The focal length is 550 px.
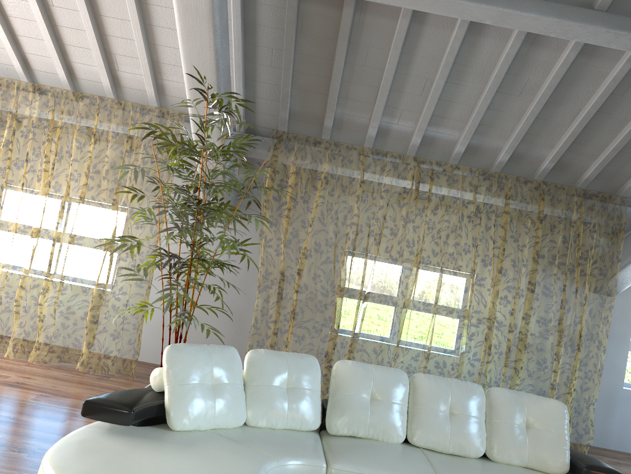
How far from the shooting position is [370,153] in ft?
37.3

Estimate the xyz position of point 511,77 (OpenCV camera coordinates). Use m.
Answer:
(1.60, -1.30, 4.45)

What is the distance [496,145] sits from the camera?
16.9 feet

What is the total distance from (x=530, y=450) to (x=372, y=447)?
97 centimetres

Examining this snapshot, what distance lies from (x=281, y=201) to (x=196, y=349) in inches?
357

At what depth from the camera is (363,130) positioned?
5.27m

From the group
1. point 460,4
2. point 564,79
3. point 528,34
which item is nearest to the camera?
point 460,4

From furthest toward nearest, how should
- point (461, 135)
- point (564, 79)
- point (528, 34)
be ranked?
point (461, 135) → point (564, 79) → point (528, 34)

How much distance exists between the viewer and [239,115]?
4.23 metres

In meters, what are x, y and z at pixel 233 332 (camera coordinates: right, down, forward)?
(-0.89, 1.05, 5.98)

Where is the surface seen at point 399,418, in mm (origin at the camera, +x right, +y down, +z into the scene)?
(492, 1057, 3194)

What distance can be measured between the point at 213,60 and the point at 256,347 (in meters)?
7.90

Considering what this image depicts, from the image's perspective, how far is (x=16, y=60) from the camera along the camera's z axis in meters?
5.11

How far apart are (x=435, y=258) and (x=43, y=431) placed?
8245 millimetres

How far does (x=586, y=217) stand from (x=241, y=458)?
378 inches

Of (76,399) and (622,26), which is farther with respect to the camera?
(76,399)

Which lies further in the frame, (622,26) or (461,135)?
(461,135)

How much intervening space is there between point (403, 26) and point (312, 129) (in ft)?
4.98

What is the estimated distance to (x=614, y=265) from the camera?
10179 millimetres

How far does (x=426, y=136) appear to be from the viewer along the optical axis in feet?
17.1

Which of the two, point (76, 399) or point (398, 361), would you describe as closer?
point (76, 399)

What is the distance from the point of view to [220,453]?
2.53 m

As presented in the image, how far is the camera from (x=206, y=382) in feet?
9.42
